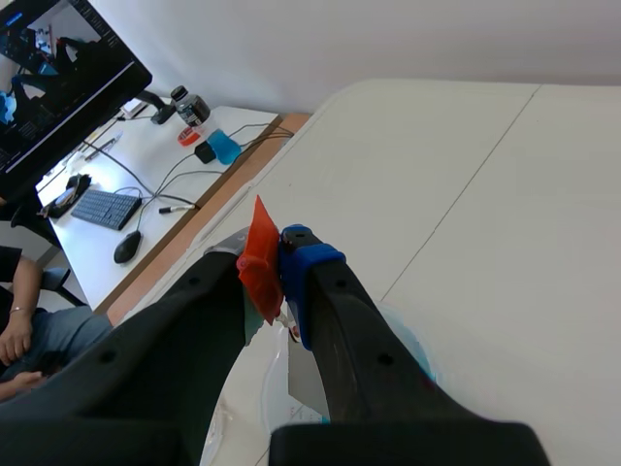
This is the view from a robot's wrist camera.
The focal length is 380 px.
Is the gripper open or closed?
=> The gripper's fingers are nearly closed, with their tips close together.
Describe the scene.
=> Two dark gripper fingers reach over a pale tabletop, with orange and blue pieces near their tips and a round, light-coloured item partly hidden behind them. To the left is a white desk with a screen, cables and other small items. Part of a seated person is visible at the left edge.
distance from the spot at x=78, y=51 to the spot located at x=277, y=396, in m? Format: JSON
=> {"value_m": 1.260}
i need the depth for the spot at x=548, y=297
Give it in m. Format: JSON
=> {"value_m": 0.263}
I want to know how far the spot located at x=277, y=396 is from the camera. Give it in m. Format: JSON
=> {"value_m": 0.312}
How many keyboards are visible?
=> There is one keyboard.
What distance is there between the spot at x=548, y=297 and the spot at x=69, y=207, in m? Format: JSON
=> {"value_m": 1.558}
